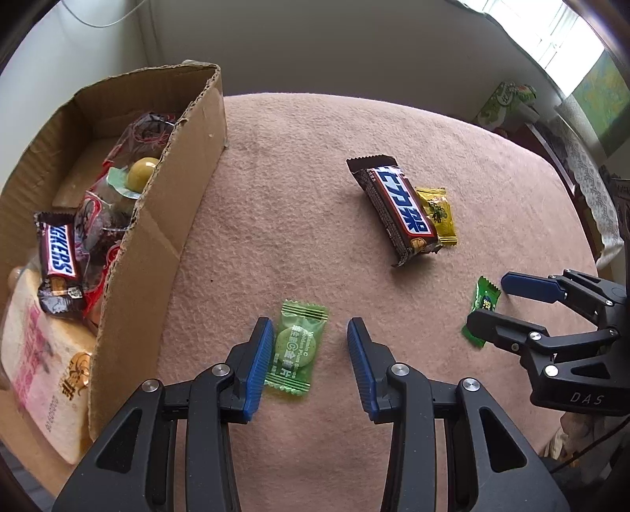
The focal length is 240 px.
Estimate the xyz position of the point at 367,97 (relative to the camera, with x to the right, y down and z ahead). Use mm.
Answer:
(186, -535, 645)

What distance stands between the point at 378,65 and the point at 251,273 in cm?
73.2

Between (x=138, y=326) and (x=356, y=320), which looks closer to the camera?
(x=138, y=326)

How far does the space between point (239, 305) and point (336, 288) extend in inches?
2.19

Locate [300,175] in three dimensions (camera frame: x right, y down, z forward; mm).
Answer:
(-7, -60, 162)

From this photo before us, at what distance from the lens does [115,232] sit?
9.3 centimetres

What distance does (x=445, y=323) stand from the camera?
141 millimetres

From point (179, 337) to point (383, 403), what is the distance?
0.356 ft

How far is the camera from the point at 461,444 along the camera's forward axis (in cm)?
4.4

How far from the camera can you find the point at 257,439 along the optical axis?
102mm

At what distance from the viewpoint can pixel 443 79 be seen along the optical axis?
546 mm

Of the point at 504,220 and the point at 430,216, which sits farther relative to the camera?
the point at 504,220

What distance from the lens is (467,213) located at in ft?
0.58

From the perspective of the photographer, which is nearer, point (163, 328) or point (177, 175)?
point (177, 175)

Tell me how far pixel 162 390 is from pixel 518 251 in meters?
0.29

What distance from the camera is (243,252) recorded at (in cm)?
13.9

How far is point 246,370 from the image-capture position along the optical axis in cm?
7.9

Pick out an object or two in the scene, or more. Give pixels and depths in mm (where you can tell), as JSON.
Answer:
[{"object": "yellow candy", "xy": [439, 215], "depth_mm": 157}, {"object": "green carton", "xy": [506, 102]}, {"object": "torn cardboard box", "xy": [158, 236], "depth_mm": 91}, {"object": "pink pack", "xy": [43, 355]}, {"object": "light green candy", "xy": [296, 347], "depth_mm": 116}]
